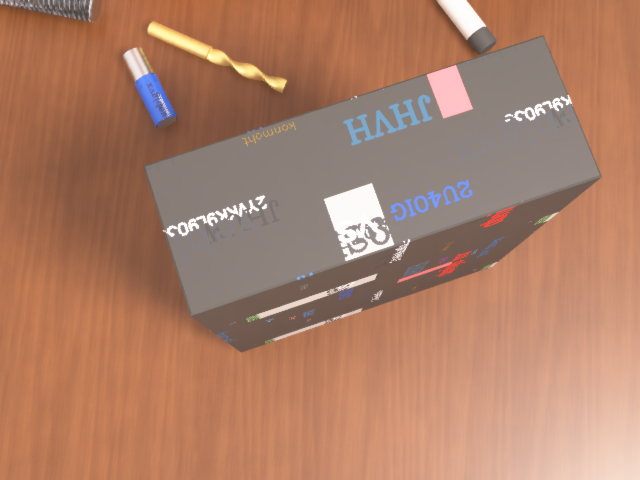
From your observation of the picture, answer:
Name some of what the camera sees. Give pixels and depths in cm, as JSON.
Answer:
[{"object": "box", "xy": [371, 195], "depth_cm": 32.8}, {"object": "battery", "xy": [149, 87], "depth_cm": 54.7}]

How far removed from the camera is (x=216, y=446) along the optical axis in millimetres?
522

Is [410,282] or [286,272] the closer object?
[286,272]

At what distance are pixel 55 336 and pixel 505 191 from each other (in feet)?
1.029

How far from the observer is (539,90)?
33.5 cm

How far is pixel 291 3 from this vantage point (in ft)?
1.878

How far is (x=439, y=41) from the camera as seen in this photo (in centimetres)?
56.8

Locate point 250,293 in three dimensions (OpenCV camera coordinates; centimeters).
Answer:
(-2.5, 1.9, 32.1)

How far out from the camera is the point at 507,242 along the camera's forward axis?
1.437ft

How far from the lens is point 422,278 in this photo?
1.536 ft

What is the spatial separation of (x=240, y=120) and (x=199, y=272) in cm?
25.1

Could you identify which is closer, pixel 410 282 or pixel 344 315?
pixel 410 282

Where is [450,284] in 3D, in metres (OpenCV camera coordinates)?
(0.078, 0.027, 0.539)

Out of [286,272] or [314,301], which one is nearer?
[286,272]

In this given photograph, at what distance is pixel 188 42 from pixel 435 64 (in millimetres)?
155

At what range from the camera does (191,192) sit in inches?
12.91

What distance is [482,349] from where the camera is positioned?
1.746 feet

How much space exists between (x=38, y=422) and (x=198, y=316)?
243 mm
